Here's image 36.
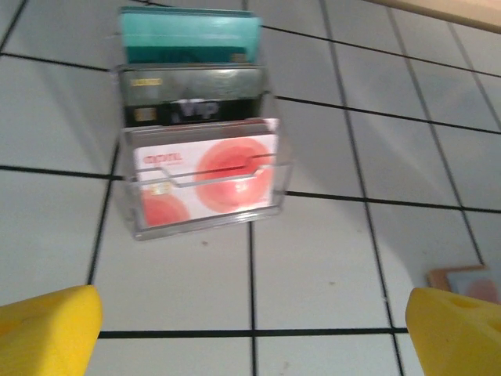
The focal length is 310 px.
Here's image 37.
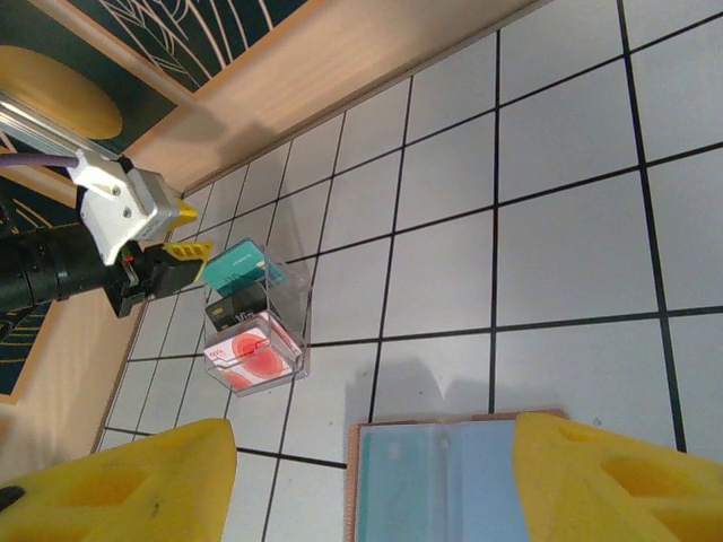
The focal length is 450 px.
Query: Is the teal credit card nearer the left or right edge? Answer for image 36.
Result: left
